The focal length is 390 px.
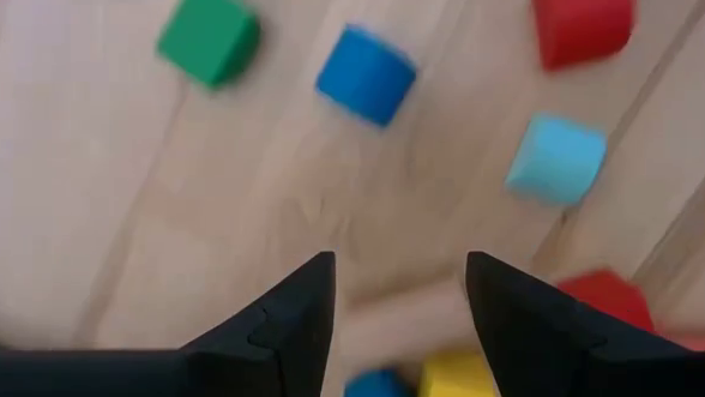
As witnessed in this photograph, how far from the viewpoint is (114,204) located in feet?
0.67

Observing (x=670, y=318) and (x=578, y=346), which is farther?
(x=670, y=318)

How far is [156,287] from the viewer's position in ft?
0.69

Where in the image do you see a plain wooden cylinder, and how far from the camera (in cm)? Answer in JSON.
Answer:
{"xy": [393, 328], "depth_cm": 18.2}

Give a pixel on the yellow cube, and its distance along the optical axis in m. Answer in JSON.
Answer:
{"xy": [457, 385], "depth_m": 0.173}

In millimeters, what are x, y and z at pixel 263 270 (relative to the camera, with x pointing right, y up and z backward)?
(-46, -37, -202)

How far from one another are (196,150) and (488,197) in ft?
0.47

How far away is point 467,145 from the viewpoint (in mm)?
179

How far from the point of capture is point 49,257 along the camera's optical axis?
0.21 m

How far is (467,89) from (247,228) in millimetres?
125

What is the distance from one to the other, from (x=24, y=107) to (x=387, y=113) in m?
0.18

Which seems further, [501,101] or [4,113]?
[4,113]

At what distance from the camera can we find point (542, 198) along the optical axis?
0.18m

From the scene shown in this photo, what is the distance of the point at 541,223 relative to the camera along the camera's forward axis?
0.599ft

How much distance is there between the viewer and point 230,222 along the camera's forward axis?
19.9 centimetres

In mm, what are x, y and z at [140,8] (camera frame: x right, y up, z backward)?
(-98, 88, -182)

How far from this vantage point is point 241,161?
0.629ft

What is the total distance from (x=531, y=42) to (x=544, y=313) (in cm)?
14.1

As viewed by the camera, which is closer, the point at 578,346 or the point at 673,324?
the point at 578,346
